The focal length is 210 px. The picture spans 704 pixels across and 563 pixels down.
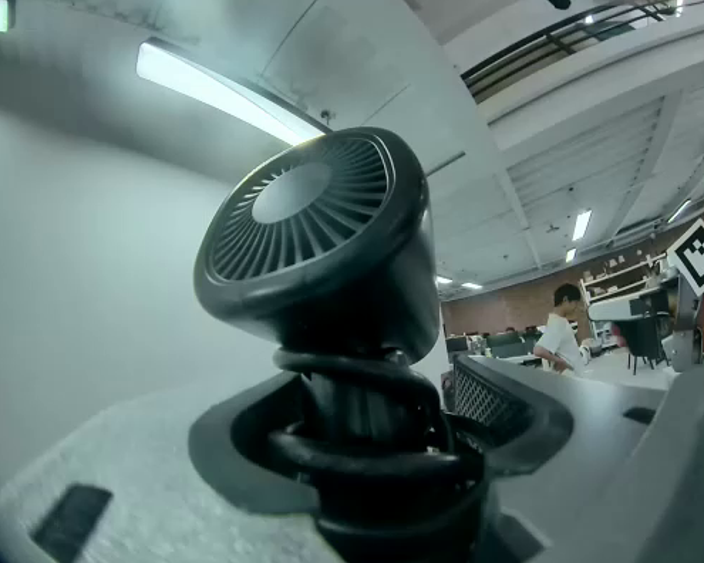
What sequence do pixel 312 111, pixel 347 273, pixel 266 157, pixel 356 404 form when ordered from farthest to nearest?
pixel 266 157 > pixel 312 111 > pixel 356 404 > pixel 347 273

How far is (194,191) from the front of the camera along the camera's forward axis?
1.114 m

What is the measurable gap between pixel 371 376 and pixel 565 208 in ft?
13.192

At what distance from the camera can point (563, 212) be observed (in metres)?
2.306

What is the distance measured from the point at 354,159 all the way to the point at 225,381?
50.67 inches

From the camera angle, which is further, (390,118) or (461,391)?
(390,118)

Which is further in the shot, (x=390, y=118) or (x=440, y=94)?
(x=390, y=118)

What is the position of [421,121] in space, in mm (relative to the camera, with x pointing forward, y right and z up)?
(1246, 482, 1166)

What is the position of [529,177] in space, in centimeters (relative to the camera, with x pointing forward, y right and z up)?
(171.4, 196.4, 113.7)

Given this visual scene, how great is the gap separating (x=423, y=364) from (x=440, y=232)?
1.919 meters

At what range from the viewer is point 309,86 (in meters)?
0.994

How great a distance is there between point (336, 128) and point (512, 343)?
4.470 m

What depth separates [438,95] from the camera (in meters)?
0.865

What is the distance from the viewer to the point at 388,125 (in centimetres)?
129.7

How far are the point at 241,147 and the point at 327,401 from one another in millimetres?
1858

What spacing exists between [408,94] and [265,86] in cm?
91.4

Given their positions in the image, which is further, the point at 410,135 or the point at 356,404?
the point at 410,135

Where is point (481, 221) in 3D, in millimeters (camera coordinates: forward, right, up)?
(2646, 1853, 848)

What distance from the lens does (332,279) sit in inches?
2.60

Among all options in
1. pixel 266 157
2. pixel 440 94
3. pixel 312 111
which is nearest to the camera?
pixel 440 94

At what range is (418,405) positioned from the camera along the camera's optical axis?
0.090 meters

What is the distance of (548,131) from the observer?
0.918m

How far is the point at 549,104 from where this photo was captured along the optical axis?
839 mm
